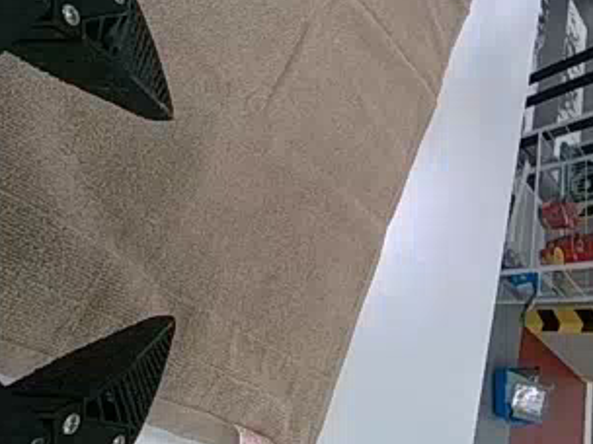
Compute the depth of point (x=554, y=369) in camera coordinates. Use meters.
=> 2.255
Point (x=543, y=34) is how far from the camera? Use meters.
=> 3.115
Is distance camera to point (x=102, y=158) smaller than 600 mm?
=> yes
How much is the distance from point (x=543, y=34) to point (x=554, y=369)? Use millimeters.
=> 2518
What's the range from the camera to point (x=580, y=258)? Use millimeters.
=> 1452
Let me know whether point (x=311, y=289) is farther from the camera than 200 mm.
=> yes
